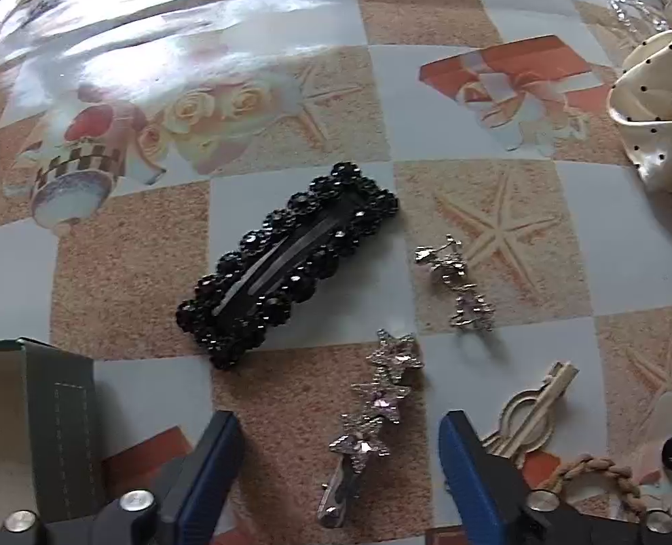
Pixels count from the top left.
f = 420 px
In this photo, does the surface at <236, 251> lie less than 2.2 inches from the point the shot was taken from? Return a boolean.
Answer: False
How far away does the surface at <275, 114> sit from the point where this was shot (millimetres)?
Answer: 155 millimetres
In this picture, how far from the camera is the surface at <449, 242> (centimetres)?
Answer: 13.8 centimetres
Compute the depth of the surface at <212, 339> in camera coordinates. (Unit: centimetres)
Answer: 12.3 centimetres
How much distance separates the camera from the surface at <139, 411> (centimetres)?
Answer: 12.2 centimetres
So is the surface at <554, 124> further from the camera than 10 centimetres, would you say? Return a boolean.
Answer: True
